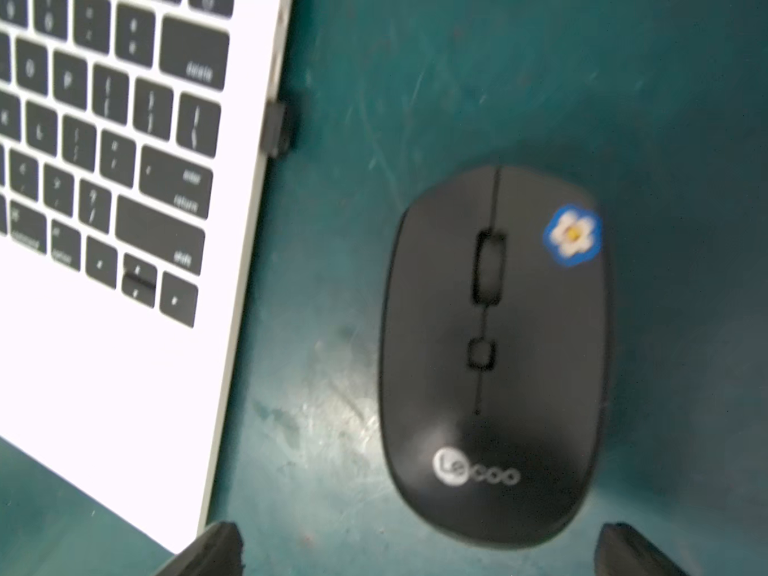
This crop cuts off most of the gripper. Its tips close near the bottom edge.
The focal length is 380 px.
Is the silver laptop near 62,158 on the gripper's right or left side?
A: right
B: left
B
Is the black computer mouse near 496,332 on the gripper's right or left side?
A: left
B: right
B
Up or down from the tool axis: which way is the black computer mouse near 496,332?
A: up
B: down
A
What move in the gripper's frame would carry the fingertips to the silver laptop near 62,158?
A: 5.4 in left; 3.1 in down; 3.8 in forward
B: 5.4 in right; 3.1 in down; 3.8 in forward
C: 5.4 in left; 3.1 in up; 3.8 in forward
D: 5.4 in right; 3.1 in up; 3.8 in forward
C
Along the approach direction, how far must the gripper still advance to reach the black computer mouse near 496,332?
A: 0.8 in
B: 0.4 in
A
